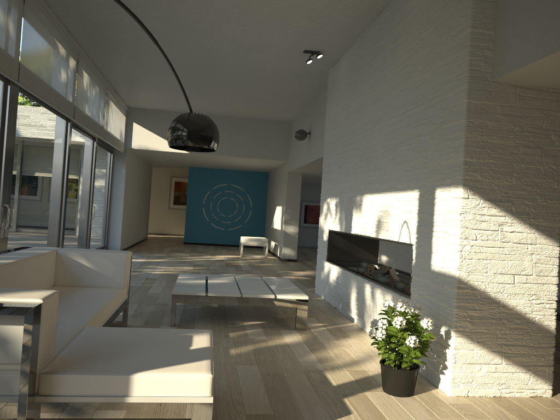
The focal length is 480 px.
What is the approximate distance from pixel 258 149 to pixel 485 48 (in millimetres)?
7744

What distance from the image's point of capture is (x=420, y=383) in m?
3.16

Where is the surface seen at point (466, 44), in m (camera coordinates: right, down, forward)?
(1.16, -1.00, 3.03)

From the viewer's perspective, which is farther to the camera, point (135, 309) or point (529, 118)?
point (135, 309)

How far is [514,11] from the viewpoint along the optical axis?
2826 millimetres

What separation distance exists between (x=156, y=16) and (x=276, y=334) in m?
3.50

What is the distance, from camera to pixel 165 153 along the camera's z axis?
35.3ft

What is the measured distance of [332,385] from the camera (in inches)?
119

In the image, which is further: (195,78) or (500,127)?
(195,78)

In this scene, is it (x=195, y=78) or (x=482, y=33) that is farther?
(x=195, y=78)

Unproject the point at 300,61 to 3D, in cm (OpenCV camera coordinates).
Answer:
(27, -186, 636)

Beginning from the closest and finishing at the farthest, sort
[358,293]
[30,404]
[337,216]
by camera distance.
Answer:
[30,404]
[358,293]
[337,216]

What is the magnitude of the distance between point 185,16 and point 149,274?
12.8ft

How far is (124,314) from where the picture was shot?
4.09 meters

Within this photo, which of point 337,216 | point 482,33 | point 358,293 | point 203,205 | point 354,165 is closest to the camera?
point 482,33

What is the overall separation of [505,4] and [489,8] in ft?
0.37

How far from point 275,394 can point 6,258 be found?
190 centimetres

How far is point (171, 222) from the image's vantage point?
17385 mm

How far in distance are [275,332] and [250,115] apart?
658 centimetres

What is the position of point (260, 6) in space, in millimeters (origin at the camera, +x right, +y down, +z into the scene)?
(-190, -1925, 4741)

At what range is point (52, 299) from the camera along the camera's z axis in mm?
2034

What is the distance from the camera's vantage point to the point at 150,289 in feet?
19.8

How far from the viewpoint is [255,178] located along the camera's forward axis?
14.0 m
